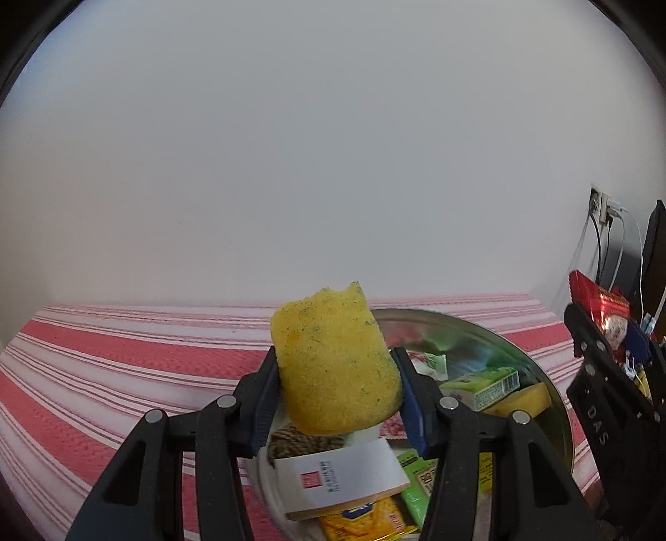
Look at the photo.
Input: Which is nearer to us in this shot, the yellow sponge seen at (335, 362) or the white wall seen at (333, 166)?
Output: The yellow sponge, it seems.
Input: Report the depth value at the point at (167, 112).
Output: The point at (167, 112) sits about 250 millimeters away.
Input: Would you say the point at (244, 274) sits under 300 millimeters away from the camera?
Output: No
Input: Between the point at (249, 398) and the point at (330, 142), which is further from where the shot was taken?
Output: The point at (330, 142), I'd say.
Input: I want the depth gap: how far behind the point at (423, 478) is the point at (457, 146)?
Output: That's about 193 millimeters.
Input: the camera and the point at (530, 162) more than 600 millimeters apart?
Output: No
